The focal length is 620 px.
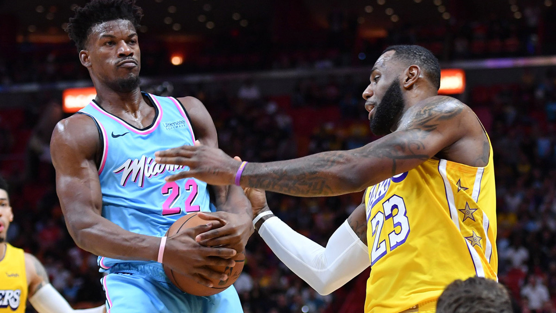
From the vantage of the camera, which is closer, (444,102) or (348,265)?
(444,102)

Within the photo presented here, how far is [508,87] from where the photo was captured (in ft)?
54.8

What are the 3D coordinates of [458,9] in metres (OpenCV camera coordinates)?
(6.27, -5.12, 21.77)

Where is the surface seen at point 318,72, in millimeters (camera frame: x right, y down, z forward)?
(1167, -2455, 18188)

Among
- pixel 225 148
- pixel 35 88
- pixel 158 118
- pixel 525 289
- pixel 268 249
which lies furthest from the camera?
pixel 35 88

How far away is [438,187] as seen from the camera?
3.20 m

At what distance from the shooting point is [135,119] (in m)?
3.62

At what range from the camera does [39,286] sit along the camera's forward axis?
591cm

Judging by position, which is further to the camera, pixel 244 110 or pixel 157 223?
pixel 244 110

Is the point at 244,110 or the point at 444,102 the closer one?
the point at 444,102

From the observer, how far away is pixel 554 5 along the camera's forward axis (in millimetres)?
18188

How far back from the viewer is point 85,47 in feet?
12.1

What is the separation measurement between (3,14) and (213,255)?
23.3m

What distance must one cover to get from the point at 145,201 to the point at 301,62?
15.7 meters

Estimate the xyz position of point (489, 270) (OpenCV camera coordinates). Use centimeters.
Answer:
(108, 58, 317)

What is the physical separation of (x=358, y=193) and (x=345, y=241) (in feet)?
35.0

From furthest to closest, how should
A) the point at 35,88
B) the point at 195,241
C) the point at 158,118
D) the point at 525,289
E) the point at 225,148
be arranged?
the point at 35,88
the point at 225,148
the point at 525,289
the point at 158,118
the point at 195,241

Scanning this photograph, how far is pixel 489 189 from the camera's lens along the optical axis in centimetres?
331

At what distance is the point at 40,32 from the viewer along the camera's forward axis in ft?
86.0

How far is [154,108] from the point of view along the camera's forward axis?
3746 mm

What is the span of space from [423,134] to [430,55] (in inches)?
27.7

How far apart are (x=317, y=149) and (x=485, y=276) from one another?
12389 millimetres

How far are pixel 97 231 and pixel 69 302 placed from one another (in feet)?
34.9
